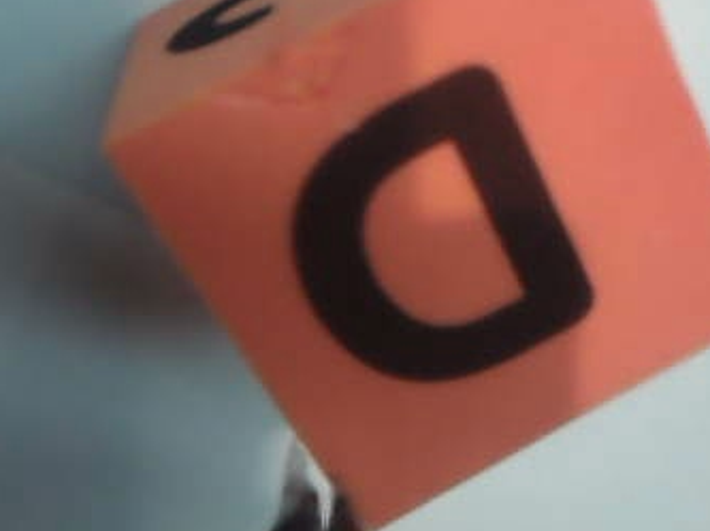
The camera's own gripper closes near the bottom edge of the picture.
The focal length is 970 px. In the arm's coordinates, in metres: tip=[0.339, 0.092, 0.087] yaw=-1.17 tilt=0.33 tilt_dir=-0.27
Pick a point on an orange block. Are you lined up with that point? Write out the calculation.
Orange block: pixel (414, 146)
Going straight down, the gripper lands at: (315, 489)
Error right in the picture ≈ 0.009 m
Error up in the picture ≈ 0.037 m
Picture right, in the arm's axes = (cos(yaw), sin(yaw)) = (cos(-1.17), sin(-1.17)) = (0.390, -0.921)
Picture up, in the arm's axes = (-sin(yaw), cos(yaw)) = (0.921, 0.390)
Move = error right × picture right + error up × picture up = 0.009 × (0.390, -0.921) + 0.037 × (0.921, 0.390) = (0.038, 0.006) m
Goal = tip + move = (0.339, 0.092) + (0.038, 0.006) = (0.377, 0.098) m
Length of the move = √(0.038² + 0.006²) = 0.038 m
Lined up (within 0.02 m)? 0.038 ≥ 0.02, so no
